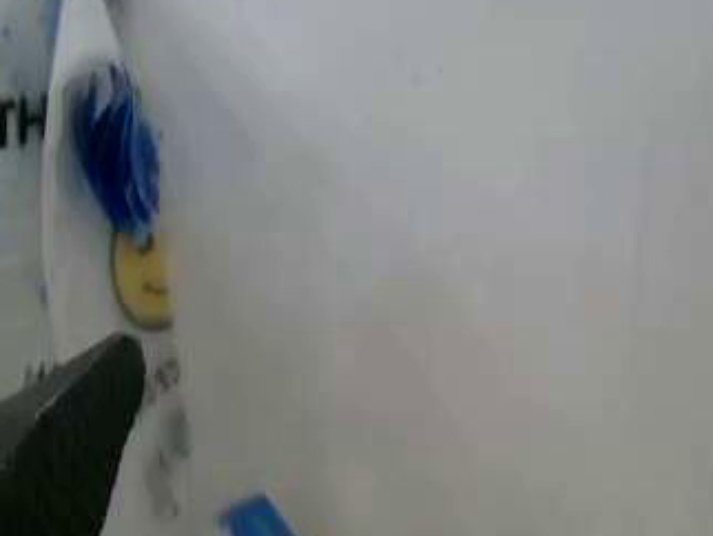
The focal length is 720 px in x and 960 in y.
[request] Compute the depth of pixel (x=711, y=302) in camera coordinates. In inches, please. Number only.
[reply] 21.3
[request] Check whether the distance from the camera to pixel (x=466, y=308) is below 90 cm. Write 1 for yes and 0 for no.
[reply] 1
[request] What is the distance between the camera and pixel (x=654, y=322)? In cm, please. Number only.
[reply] 54.6
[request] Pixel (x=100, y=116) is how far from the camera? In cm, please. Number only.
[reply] 46.4
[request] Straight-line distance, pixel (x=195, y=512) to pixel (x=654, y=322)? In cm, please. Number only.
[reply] 38.5
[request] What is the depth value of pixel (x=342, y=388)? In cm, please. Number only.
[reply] 56.6
